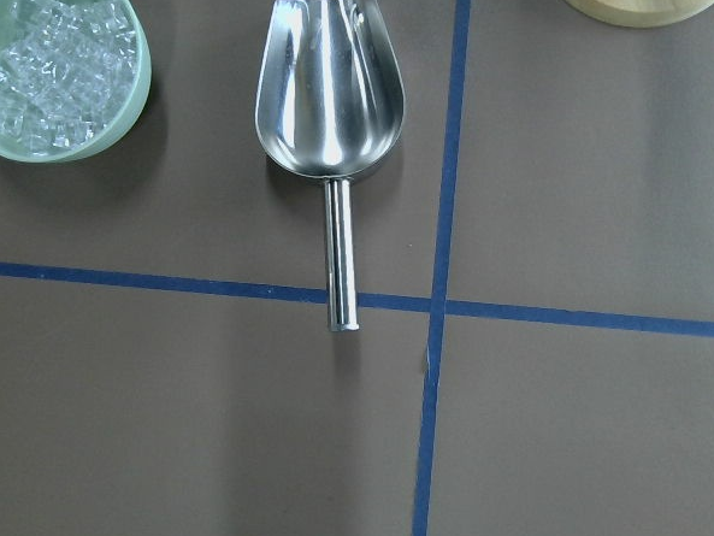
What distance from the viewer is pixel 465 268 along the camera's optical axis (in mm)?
383

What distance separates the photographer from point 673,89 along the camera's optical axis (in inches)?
14.80

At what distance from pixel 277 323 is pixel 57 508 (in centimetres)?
20.7

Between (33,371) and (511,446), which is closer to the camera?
(511,446)

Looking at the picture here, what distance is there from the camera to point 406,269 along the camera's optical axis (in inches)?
15.23

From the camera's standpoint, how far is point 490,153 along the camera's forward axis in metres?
0.385

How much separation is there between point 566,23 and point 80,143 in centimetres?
34.0

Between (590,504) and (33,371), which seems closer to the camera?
(590,504)

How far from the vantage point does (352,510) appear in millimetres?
384

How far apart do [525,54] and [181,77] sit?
247mm

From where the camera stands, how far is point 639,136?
37.7 cm

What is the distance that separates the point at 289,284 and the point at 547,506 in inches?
9.06

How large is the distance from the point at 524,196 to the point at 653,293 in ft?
0.352

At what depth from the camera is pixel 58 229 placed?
40.9 cm

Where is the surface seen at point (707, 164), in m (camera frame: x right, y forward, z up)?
(0.237, 0.372, 0.070)

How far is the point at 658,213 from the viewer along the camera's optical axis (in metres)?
0.374

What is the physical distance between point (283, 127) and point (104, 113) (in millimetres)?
119

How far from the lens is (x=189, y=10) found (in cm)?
40.7

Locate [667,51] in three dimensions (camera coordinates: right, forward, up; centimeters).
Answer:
(21.4, 37.7, 14.9)

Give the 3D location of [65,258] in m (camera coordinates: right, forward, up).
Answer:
(-0.212, 0.408, 0.007)
